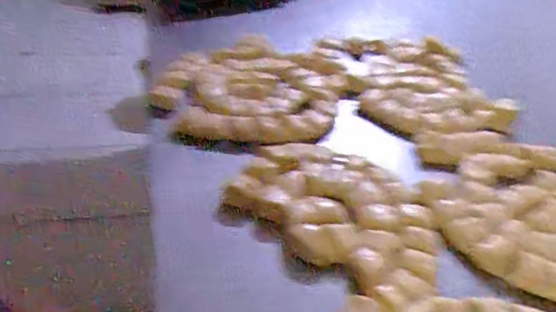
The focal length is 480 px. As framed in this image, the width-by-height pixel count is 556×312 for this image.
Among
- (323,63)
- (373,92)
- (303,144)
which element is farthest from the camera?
(323,63)

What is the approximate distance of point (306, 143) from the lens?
2.464 feet

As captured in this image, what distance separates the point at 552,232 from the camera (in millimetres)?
627

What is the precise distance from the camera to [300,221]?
0.610m

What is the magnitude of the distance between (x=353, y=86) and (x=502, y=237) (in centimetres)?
37.1

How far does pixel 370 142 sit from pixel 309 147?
11.6cm

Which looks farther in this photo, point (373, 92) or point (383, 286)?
point (373, 92)

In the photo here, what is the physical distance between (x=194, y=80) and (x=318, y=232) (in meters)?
0.362

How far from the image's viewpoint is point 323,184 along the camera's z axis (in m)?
0.669

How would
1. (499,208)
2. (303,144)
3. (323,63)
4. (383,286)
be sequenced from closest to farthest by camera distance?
(383,286)
(499,208)
(303,144)
(323,63)

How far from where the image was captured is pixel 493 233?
630 mm

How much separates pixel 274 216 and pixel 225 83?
318 mm

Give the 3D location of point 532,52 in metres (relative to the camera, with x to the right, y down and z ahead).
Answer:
(0.662, -0.270, 1.260)

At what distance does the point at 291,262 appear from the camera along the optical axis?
57.5cm

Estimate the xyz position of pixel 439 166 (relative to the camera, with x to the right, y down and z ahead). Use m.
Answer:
(0.260, 0.017, 0.778)

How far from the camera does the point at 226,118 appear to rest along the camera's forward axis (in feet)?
2.468

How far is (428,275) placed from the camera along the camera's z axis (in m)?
0.561

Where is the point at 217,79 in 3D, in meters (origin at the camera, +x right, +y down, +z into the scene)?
(-0.106, -0.133, 0.842)

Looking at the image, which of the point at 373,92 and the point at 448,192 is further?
the point at 373,92

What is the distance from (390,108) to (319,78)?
14.2 cm

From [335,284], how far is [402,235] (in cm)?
11.1

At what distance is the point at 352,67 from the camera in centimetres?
94.7
